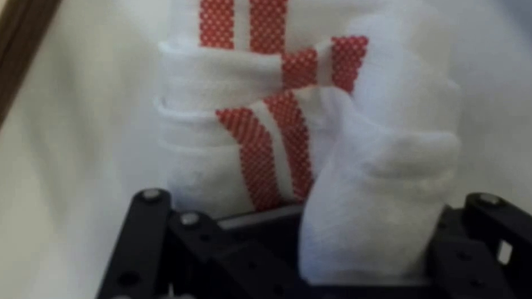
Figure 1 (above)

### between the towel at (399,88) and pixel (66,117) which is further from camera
Pixel (66,117).

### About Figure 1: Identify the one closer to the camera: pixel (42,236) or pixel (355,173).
Pixel (355,173).

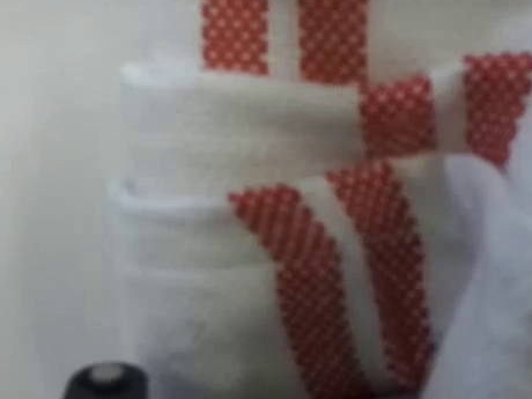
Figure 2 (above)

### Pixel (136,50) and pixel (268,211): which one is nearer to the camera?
Pixel (268,211).

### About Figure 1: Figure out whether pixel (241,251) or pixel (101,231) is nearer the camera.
Pixel (241,251).

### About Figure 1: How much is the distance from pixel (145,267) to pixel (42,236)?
3.9 inches.

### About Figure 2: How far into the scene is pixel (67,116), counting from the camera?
6.8 inches.

